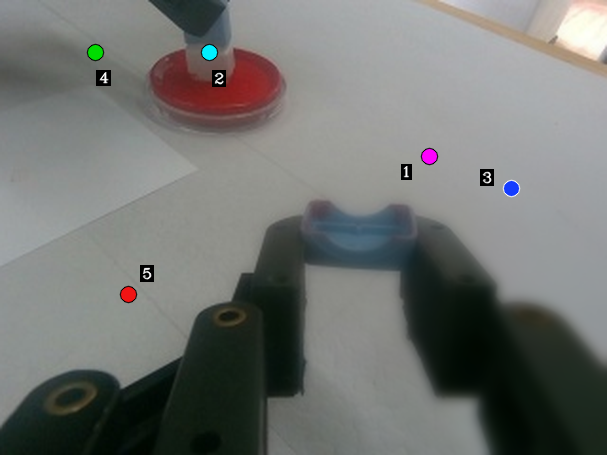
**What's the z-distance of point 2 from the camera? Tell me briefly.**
The range from the camera to point 2 is 22.5cm.

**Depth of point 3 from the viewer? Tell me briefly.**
The picture puts point 3 at a depth of 22.1cm.

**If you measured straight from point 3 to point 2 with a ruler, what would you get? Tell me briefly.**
From point 3 to point 2 it is 18.0cm.

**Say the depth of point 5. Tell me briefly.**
From the viewpoint of this photo, point 5 is 15.4cm away.

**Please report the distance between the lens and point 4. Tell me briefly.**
Point 4 sits 27.8cm from the camera.

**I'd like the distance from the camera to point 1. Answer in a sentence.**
As far as I can tell, point 1 is 23.3cm from the camera.

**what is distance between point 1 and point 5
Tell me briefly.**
The real-world distance between point 1 and point 5 is approximately 17.1cm.

